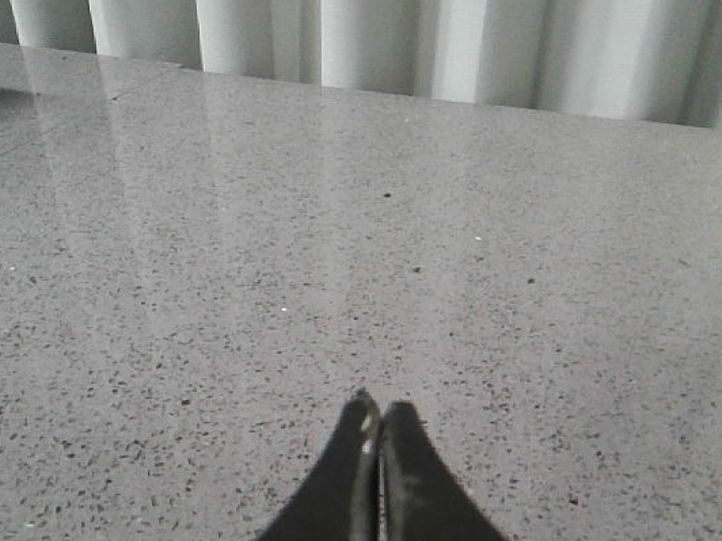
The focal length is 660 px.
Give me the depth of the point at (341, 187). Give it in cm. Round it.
~44 cm
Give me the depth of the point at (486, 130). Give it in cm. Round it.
~54 cm
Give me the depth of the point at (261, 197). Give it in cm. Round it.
~42 cm
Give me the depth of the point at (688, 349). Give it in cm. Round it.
~30 cm
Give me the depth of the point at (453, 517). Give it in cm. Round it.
~8 cm
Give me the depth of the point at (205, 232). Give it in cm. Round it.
~38 cm
